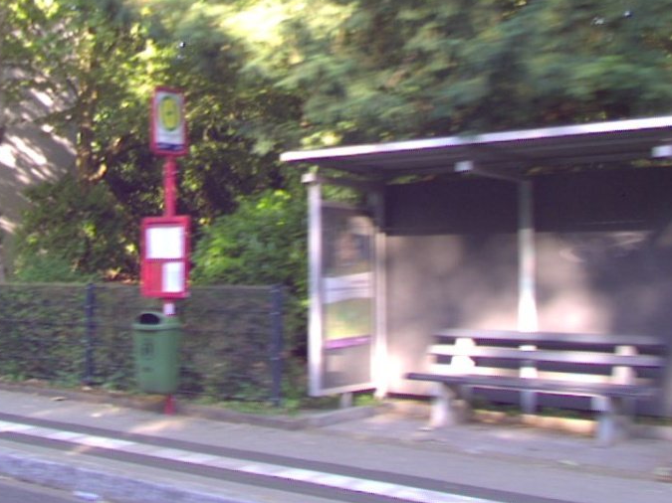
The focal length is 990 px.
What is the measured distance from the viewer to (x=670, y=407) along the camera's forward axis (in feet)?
28.2

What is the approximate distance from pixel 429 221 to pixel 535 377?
5.58ft

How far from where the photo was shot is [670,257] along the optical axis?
8645 millimetres

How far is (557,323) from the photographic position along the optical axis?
910 cm

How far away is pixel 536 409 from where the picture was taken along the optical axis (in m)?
9.13

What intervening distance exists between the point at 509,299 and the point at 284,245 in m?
3.64

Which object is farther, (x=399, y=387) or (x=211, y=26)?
(x=399, y=387)

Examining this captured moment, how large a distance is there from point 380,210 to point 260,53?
2.01m

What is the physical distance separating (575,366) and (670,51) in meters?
2.80

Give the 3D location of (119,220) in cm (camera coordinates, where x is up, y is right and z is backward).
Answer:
(63, -448, -2022)

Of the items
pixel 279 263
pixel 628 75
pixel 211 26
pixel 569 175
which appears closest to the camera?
pixel 628 75

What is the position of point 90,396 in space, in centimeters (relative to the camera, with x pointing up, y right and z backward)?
(-144, -251, -993)

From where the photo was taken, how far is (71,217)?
64.3 feet

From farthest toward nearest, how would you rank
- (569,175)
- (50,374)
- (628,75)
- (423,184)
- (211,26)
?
(50,374) > (423,184) > (569,175) > (211,26) > (628,75)

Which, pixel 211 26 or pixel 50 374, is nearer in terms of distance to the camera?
pixel 211 26

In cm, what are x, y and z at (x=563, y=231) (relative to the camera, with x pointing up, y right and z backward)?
(17, 192, -909)

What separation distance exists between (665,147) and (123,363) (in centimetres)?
557

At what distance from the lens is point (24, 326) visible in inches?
441

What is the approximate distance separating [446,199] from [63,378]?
4.50m

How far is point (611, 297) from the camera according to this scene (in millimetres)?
8850

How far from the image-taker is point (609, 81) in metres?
7.63

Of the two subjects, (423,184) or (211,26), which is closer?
(211,26)

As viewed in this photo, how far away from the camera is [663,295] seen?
28.5 ft
